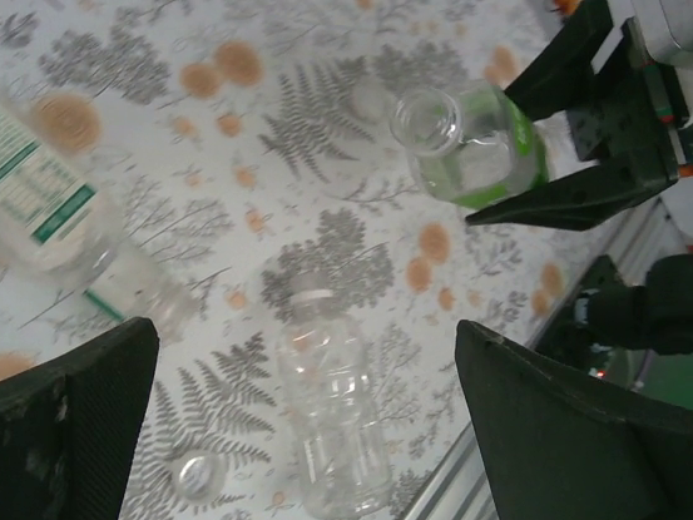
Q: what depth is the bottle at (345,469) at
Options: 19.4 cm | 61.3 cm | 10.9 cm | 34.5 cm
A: 34.5 cm
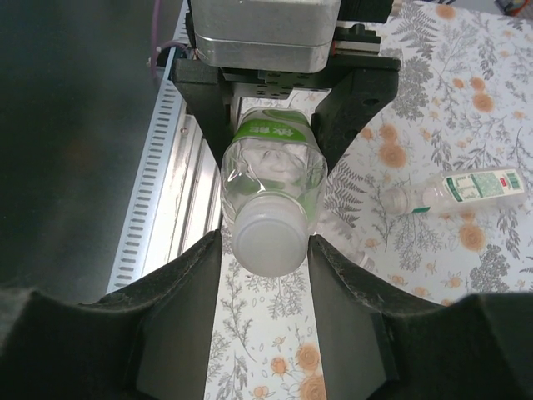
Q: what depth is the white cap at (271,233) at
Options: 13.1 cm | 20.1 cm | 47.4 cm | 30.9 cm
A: 13.1 cm
